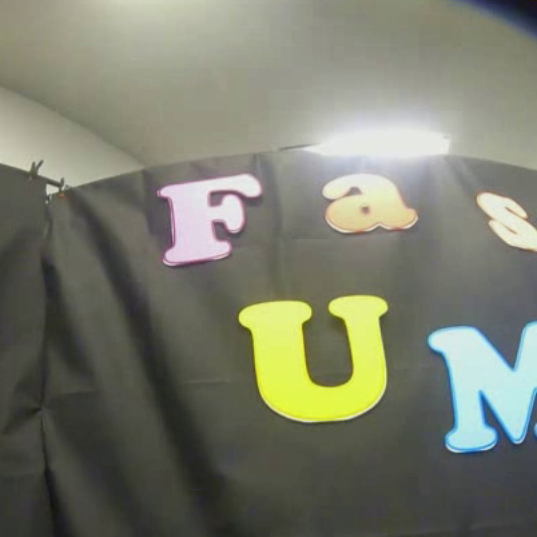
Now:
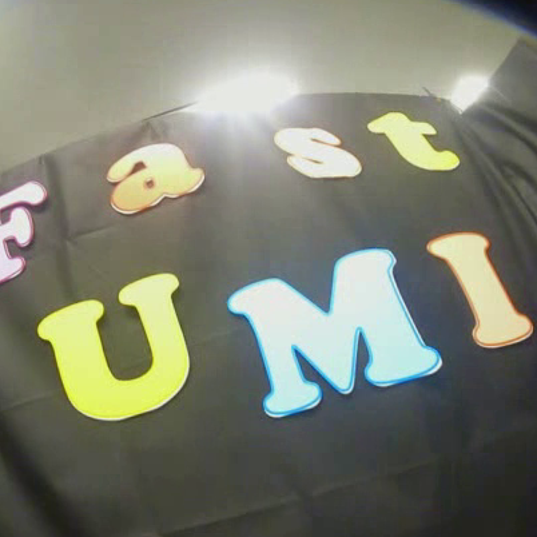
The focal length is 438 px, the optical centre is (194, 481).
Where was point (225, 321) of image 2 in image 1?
[423, 354]
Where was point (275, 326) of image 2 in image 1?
[468, 370]
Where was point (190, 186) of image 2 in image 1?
[403, 223]
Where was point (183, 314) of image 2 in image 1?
[387, 338]
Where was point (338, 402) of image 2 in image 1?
[508, 450]
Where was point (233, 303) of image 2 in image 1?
[432, 340]
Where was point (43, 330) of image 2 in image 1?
[244, 318]
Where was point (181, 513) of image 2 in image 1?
[346, 526]
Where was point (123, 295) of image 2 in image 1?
[333, 306]
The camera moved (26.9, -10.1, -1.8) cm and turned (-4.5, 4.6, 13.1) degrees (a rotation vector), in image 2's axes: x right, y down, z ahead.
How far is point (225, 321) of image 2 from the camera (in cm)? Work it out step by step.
Same point in image 1: (423, 354)
Lens distortion: too large to triangulate
Estimated depth: about 81.1 cm
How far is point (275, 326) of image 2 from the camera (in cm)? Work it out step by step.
Same point in image 1: (468, 370)
Lens distortion: too large to triangulate
Estimated depth: about 78.1 cm
